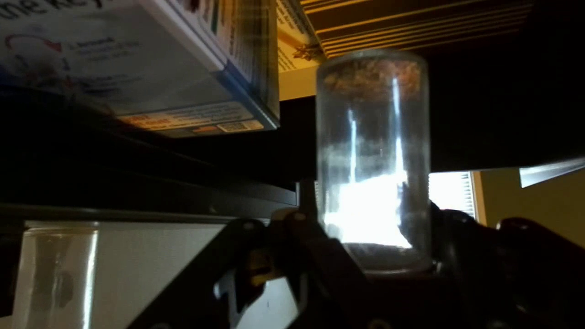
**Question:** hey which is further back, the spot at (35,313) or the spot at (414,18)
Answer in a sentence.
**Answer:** It would be the spot at (414,18).

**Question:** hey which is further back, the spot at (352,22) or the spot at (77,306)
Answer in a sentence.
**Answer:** It would be the spot at (352,22).

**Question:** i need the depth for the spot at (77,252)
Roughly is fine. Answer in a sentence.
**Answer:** I'd estimate 21 cm.

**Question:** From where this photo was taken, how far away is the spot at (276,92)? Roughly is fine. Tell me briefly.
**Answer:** About 20 cm from the camera.

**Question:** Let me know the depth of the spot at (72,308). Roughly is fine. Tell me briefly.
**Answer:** Somewhere near 20 cm.

